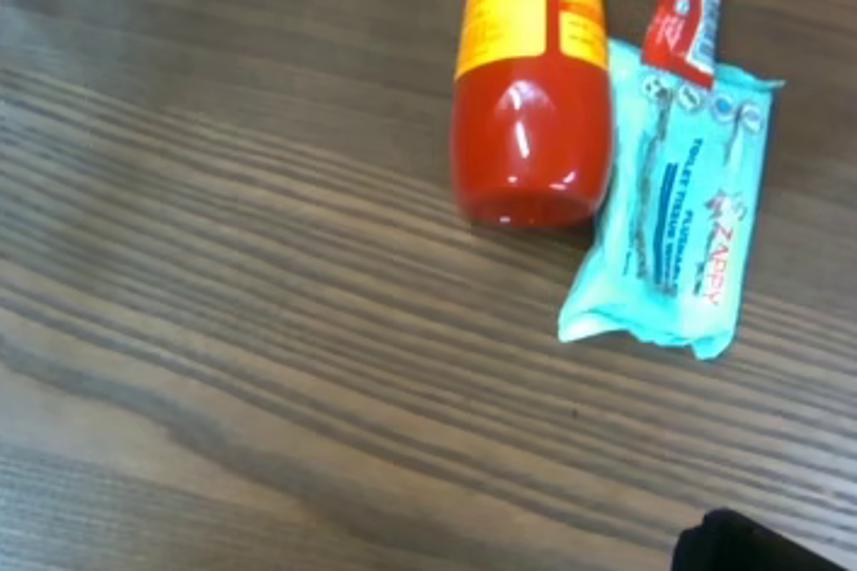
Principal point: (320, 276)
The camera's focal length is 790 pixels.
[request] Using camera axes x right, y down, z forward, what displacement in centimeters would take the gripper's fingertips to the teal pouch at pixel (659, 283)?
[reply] 13.6, -3.1, 21.3
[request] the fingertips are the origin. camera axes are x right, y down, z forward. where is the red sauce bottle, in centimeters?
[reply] 8.0, -9.9, 18.7
